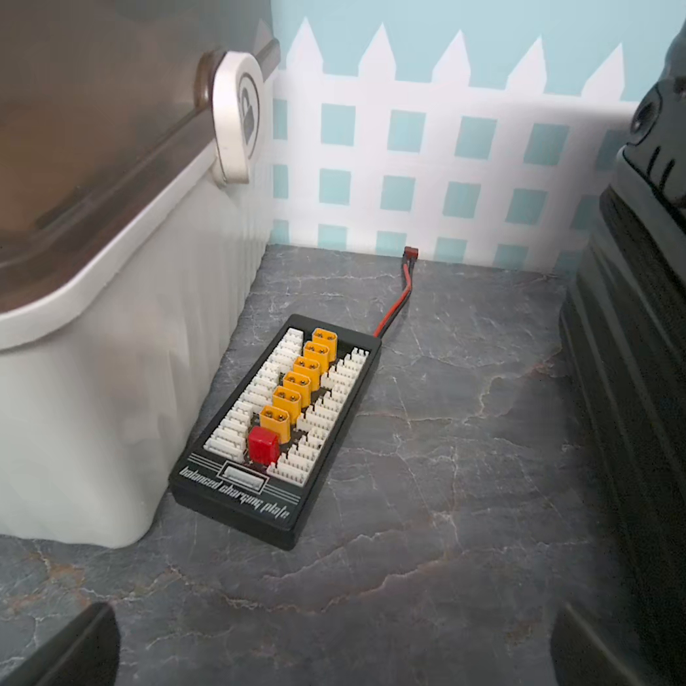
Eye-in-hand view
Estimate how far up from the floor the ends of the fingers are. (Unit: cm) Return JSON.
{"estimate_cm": 9}
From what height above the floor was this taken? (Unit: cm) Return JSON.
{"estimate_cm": 20}
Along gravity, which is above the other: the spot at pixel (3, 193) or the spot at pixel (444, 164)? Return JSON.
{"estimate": "spot at pixel (3, 193)"}
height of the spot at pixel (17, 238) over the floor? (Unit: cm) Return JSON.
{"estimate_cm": 14}
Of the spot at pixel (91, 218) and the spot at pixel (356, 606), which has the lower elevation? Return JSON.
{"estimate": "spot at pixel (356, 606)"}
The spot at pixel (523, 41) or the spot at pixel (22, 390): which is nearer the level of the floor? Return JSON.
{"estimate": "spot at pixel (22, 390)"}
